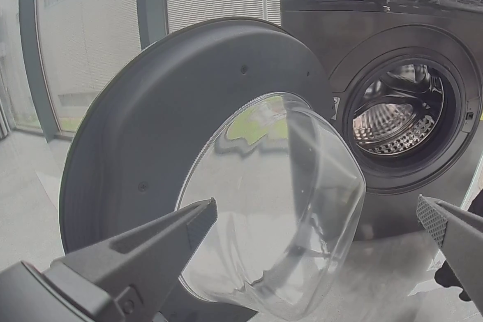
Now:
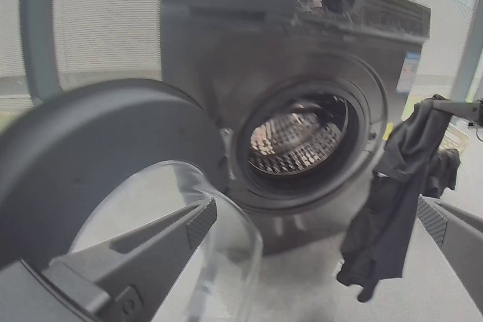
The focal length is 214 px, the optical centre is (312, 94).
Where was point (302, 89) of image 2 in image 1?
[400, 62]
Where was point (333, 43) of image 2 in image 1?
[425, 18]
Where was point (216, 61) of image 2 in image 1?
[327, 35]
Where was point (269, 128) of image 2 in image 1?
[367, 118]
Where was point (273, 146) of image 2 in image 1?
[371, 135]
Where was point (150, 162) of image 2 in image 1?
[285, 85]
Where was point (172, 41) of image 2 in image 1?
[292, 20]
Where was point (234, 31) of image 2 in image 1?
[341, 10]
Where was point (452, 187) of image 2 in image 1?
out of view
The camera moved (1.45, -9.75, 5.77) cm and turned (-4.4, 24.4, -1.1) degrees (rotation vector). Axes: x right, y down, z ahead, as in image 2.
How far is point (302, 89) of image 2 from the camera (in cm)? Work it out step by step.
In image 1: (400, 62)
Lens distortion: too large to triangulate
Depth ≈ 42.0 cm
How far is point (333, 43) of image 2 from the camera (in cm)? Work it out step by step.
In image 1: (425, 18)
Lens distortion: too large to triangulate
Depth ≈ 40.3 cm
